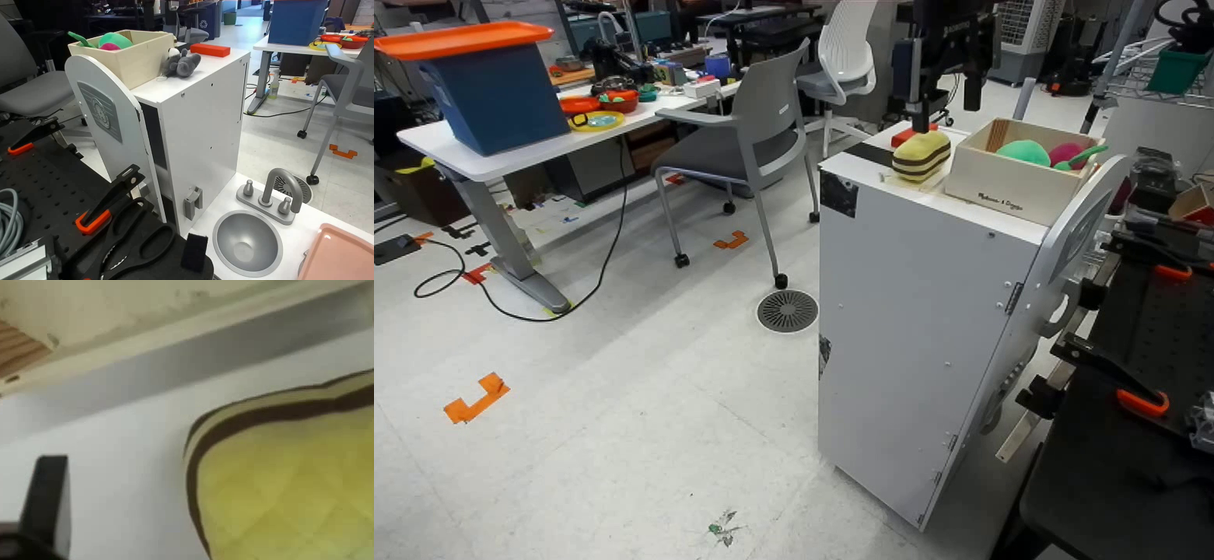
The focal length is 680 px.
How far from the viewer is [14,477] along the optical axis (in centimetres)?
23.5

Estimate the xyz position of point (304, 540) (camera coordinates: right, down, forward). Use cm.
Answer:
(3.1, 3.2, 18.3)

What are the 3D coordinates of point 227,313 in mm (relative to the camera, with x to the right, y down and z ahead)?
(9, -25, 160)

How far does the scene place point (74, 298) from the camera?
21.8 centimetres

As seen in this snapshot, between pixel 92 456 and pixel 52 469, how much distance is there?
8.9 centimetres

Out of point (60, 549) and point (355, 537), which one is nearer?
point (60, 549)

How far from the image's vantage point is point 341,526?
0.180m

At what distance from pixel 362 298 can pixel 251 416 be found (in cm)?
5.8

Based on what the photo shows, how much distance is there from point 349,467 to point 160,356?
0.254 ft

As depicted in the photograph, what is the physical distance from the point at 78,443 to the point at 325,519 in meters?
0.091

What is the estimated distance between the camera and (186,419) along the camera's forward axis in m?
0.229

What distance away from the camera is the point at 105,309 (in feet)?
0.717

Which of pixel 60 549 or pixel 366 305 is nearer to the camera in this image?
pixel 60 549

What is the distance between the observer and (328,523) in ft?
0.592

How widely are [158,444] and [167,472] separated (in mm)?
10

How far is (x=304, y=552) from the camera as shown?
0.185 metres

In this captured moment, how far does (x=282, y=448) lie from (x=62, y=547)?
0.231ft

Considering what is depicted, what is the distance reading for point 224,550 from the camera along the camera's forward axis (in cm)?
18.9

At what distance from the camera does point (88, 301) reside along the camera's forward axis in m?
0.218

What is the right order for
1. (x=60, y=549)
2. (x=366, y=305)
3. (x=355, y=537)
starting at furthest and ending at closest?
(x=366, y=305) > (x=355, y=537) > (x=60, y=549)

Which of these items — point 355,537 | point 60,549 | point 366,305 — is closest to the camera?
point 60,549

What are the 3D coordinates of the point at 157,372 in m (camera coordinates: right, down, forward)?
(-0.010, -0.016, 0.227)
